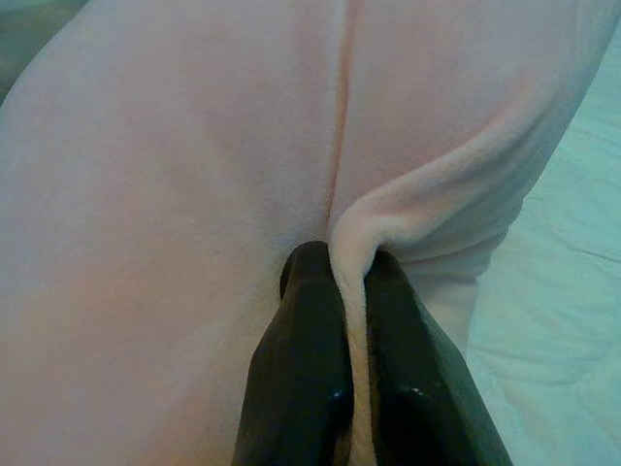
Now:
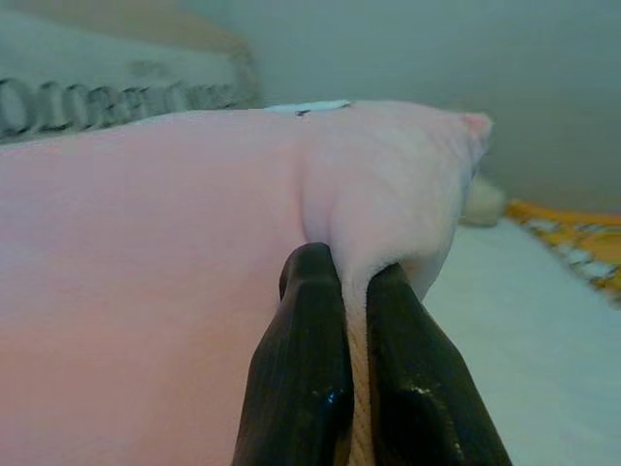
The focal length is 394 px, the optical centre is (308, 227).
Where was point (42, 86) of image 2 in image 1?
out of view
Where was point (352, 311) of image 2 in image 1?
moved
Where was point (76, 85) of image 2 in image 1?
out of view
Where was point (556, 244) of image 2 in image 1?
out of view
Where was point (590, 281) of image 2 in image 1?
out of view
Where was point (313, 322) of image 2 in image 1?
on the gripper
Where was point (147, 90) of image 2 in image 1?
out of view
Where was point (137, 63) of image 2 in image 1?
out of view
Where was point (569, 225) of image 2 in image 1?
out of view
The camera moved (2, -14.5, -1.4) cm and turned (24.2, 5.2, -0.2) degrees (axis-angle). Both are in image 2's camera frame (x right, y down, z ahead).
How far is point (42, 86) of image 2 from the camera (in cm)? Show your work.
In image 1: out of view, so can't triangulate
Depth ≈ 48.6 cm
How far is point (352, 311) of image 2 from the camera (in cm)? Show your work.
In image 1: it moved, so can't triangulate
Depth ≈ 7.0 cm
